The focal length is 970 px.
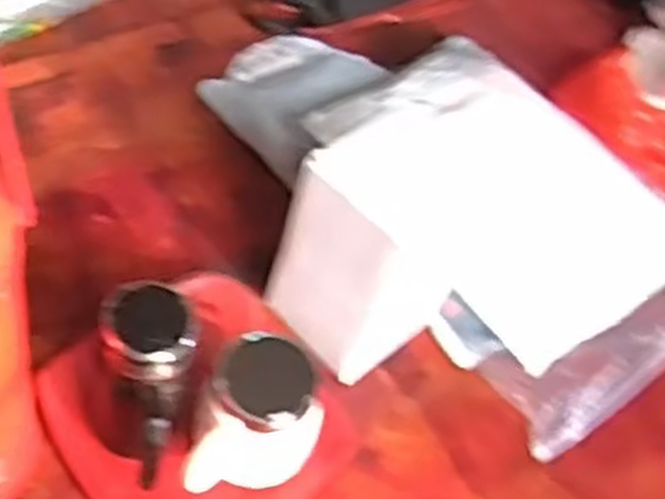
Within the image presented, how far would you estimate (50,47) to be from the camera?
3.268 feet

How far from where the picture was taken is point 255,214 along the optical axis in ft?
3.001

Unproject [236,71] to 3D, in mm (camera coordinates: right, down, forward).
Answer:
(-103, -189, 1029)

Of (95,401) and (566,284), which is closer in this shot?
(95,401)

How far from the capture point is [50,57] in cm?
98.6

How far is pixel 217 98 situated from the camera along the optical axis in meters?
0.993

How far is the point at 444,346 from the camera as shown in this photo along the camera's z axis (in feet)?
2.897

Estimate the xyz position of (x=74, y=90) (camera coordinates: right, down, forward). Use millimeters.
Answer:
(-263, -163, 969)

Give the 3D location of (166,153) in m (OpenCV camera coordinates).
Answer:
(-0.164, -0.095, 0.949)

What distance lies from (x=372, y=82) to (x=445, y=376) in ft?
1.068

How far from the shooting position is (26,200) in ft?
1.727

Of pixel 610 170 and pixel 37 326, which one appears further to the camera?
pixel 610 170

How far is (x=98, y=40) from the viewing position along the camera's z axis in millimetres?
1024

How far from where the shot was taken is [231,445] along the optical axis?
699mm

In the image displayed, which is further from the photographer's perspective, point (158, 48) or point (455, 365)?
point (158, 48)

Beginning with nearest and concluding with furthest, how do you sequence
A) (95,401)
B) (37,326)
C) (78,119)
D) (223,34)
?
1. (95,401)
2. (37,326)
3. (78,119)
4. (223,34)

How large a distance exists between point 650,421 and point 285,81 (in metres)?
0.479

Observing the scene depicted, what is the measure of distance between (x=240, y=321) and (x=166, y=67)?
36.5 cm

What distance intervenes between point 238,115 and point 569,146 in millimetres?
317

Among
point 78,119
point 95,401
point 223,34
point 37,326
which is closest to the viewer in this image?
point 95,401

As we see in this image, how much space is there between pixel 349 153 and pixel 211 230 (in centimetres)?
23.1

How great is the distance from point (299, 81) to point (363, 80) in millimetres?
66

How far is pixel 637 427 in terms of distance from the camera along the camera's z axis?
0.896 m
